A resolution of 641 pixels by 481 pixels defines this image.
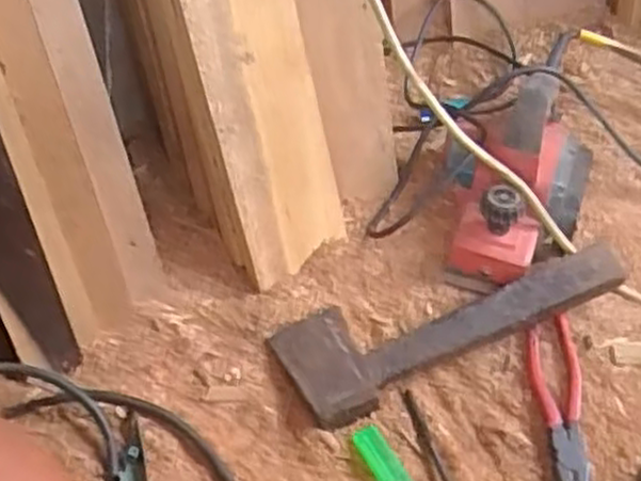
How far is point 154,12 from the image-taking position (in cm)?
76.5

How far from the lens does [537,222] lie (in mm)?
834

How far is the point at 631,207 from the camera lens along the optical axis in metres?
0.93

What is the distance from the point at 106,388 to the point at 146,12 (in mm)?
367

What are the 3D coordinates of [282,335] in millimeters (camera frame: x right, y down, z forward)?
(-38, 91, 810)

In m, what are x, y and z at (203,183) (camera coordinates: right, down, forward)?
(-0.122, -0.060, 0.838)

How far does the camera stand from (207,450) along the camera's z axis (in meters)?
0.75

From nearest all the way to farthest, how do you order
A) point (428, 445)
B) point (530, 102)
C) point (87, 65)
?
point (87, 65)
point (428, 445)
point (530, 102)

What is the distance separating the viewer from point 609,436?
0.75 m

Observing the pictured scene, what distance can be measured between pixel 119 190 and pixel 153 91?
0.19m

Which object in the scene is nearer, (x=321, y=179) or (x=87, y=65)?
(x=87, y=65)

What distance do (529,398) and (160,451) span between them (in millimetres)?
339

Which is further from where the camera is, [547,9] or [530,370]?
[547,9]

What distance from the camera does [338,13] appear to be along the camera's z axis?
0.81 m

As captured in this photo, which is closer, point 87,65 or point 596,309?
point 87,65

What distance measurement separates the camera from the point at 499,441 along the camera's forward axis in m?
0.75

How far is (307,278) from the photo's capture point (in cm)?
84.5

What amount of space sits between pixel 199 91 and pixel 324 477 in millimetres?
361

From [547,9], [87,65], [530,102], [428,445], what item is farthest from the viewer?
[547,9]

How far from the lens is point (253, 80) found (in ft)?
2.46

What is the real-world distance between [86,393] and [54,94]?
278mm

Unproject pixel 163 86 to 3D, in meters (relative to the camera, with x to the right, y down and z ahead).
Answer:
(-0.166, -0.163, 0.841)

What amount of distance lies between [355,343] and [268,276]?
11.0 centimetres
